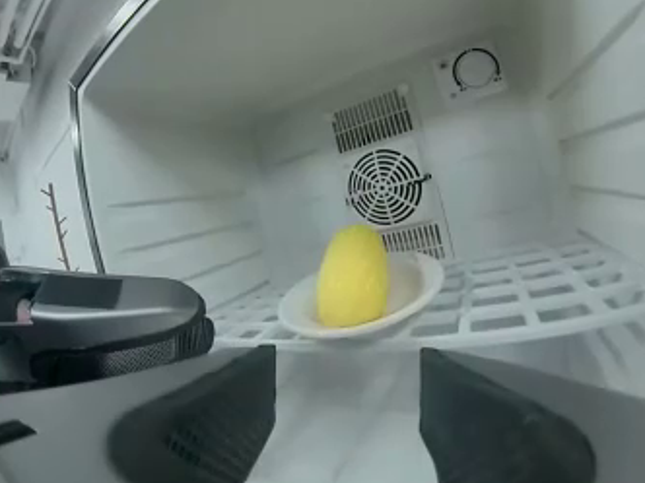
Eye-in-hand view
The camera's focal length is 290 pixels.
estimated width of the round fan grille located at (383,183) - 3.1 in
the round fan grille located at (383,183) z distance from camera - 12.0 in
